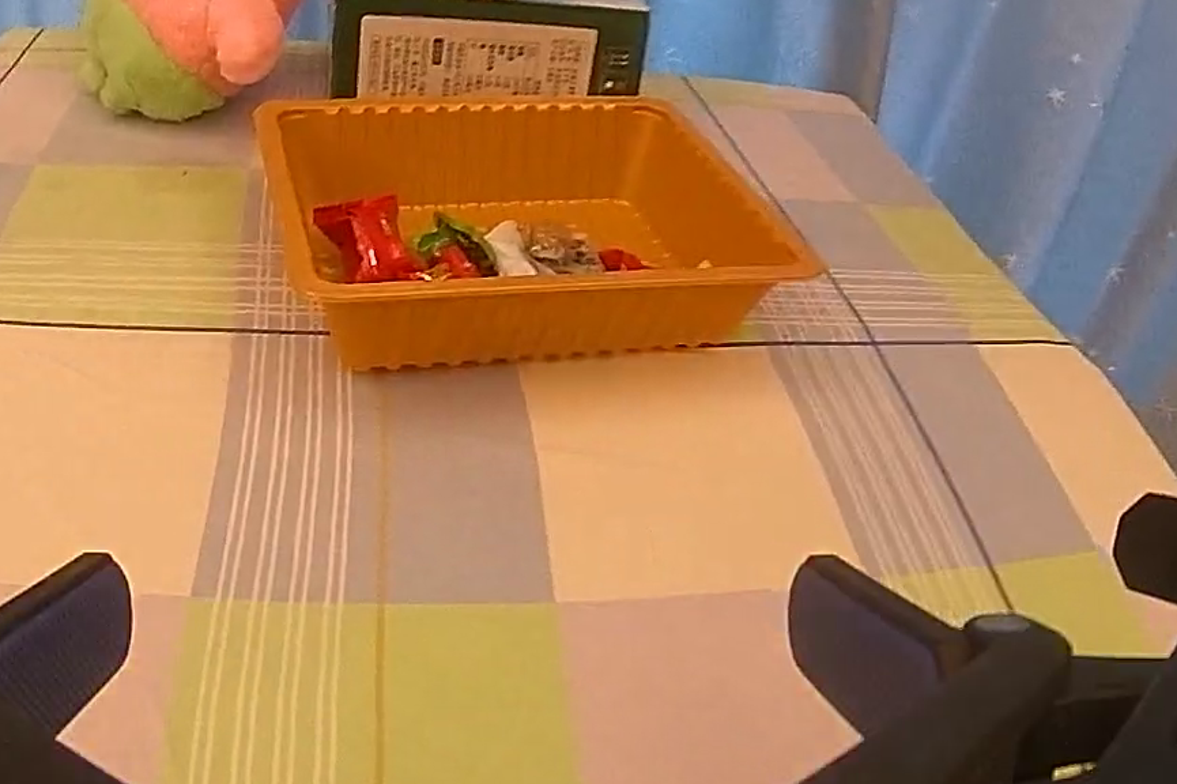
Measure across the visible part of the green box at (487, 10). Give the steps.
Physical size ≈ 20.4 cm
Opposite edges: (335, 15), (647, 6)
Size in pixels = √((647 − 335)² + (15 − 6)²) = 312 px
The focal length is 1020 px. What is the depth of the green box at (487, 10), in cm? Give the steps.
Distance from the camera = focal length × physical size ÷ size in pixels = 1020 × 20.4 ÷ 312 = 66.7 cm
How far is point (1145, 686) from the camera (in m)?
0.077
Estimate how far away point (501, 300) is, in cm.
48.2
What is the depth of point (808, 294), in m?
0.620
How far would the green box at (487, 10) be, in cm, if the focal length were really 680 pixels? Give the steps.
Distance from the camera = focal length × physical size ÷ size in pixels = 680 × 20.4 ÷ 312 = 44.5 cm
